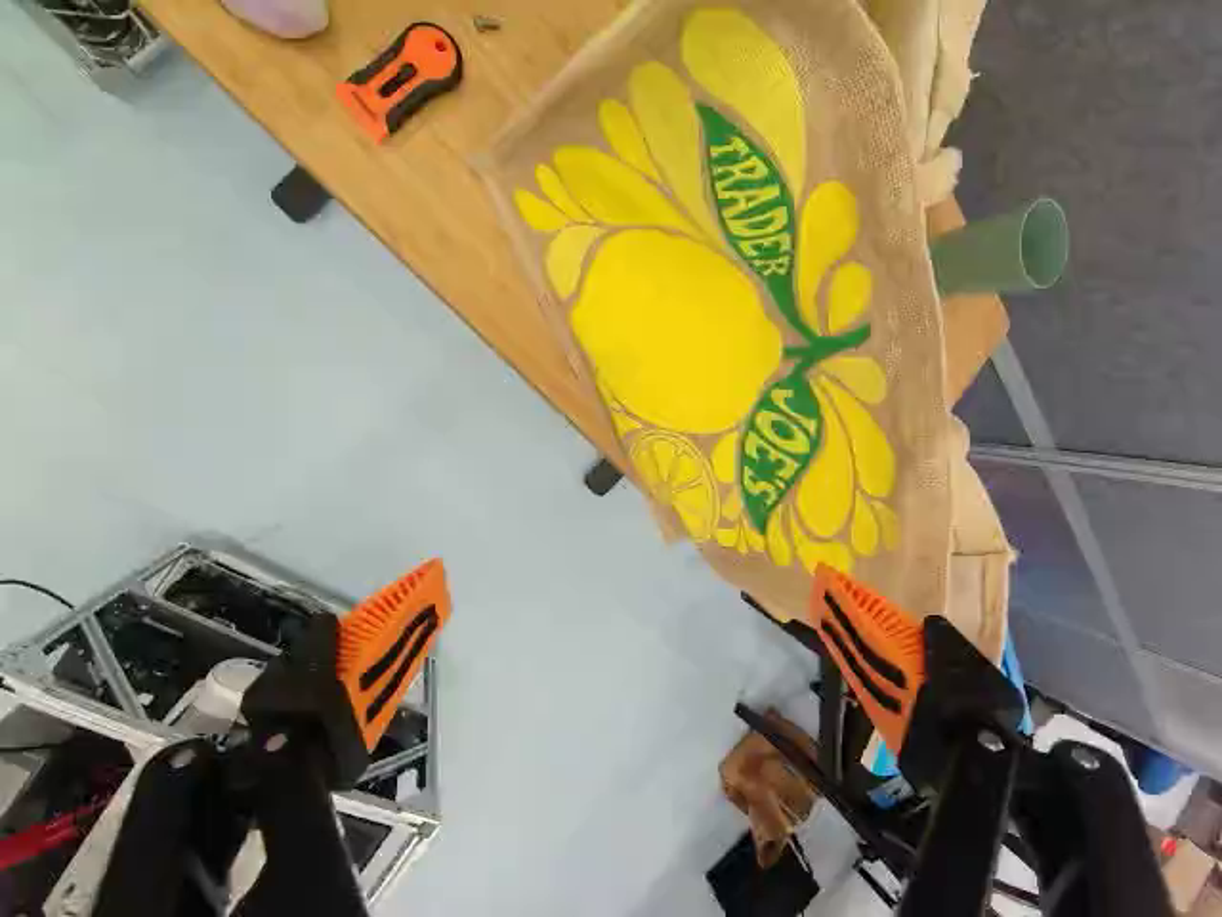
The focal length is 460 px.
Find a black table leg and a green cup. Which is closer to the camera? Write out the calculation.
Black table leg: pixel (298, 195), depth: about 82.9 cm
Green cup: pixel (1007, 253), depth: about 45.2 cm
Compare the depths: 45.2 < 82.9
Closer: green cup
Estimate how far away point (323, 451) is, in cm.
95.0
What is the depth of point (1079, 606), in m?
1.26
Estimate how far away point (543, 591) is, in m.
1.21
